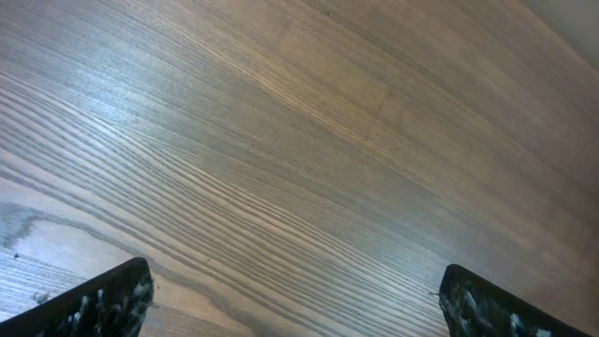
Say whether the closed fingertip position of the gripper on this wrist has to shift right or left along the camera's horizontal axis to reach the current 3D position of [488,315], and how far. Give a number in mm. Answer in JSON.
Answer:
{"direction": "right", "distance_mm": 46}

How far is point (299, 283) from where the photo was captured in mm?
377

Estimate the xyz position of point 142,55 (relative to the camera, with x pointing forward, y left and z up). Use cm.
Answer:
(33.5, 17.5, 12.6)

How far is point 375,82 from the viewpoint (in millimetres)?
425

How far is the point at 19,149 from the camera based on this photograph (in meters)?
0.297

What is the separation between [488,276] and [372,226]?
0.735 feet

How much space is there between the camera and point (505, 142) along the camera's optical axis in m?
0.496

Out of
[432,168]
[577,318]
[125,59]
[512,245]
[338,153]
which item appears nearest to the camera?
[125,59]

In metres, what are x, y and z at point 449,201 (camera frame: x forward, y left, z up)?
(0.455, -0.225, -0.049)

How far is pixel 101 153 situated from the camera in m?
0.318

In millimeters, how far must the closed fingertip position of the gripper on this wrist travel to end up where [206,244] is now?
278

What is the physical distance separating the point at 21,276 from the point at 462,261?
54.4 cm

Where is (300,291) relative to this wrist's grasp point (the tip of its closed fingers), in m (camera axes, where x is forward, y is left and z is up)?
(0.282, -0.002, -0.119)

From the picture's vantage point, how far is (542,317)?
62 mm

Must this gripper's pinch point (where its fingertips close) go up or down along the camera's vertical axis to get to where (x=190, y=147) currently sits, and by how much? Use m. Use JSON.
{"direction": "up", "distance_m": 0.059}

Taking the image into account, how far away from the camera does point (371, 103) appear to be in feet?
1.383

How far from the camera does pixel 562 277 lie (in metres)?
0.522

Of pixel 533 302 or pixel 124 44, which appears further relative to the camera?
pixel 533 302

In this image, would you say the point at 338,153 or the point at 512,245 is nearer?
the point at 338,153

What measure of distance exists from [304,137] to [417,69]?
0.208 metres

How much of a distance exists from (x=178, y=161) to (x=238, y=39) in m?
0.164

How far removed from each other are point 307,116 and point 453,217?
270 millimetres

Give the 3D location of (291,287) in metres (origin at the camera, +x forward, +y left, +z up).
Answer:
(0.374, 0.011, -0.146)

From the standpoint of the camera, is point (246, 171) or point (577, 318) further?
point (577, 318)

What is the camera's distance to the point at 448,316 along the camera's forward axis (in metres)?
0.091

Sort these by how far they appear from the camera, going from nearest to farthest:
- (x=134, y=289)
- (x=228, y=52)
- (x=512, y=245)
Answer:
(x=134, y=289), (x=228, y=52), (x=512, y=245)

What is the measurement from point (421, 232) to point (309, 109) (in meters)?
0.239
